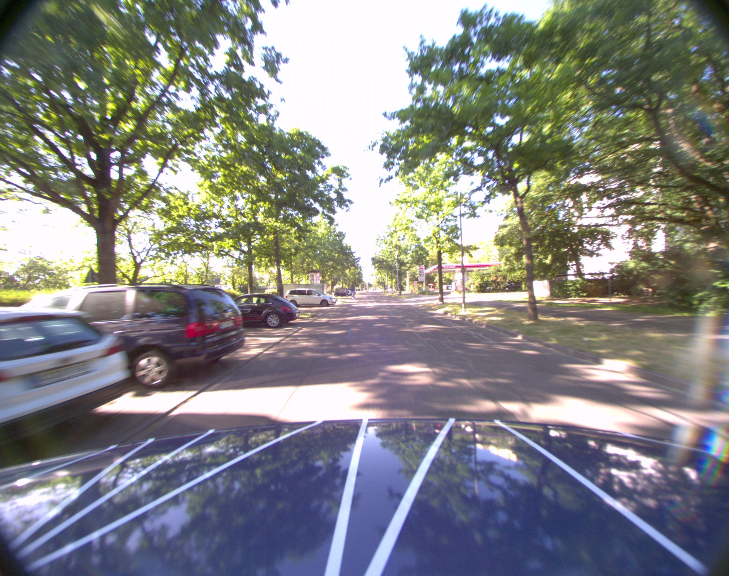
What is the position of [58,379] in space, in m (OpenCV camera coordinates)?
(-3.06, 0.88, 2.55)

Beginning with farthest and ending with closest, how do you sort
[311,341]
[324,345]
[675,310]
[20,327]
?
[675,310]
[311,341]
[324,345]
[20,327]

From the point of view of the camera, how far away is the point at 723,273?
9.06 meters

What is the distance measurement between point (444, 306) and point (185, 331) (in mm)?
16321

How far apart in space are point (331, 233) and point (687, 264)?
47.6m

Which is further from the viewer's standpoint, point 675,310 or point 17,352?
point 675,310

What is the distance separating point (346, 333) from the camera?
31.4 feet

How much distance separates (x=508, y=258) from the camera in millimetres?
24642

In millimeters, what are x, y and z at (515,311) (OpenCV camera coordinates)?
(8138, 1115, 13968)

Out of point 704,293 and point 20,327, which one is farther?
point 704,293

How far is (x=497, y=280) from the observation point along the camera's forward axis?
1424 inches

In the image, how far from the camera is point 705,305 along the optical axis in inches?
395

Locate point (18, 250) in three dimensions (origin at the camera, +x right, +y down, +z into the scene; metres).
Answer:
(-18.60, -2.14, 13.68)

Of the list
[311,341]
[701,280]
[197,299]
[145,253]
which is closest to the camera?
[197,299]

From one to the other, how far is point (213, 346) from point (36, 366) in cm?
226

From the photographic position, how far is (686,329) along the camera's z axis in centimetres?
750

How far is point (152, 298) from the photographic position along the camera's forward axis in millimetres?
4372

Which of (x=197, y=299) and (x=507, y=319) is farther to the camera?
(x=507, y=319)

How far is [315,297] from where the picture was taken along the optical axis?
2369 cm

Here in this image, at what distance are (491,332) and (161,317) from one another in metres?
9.59

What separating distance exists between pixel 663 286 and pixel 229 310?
18547 mm

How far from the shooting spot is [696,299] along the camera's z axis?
400 inches

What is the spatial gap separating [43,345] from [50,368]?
0.29m
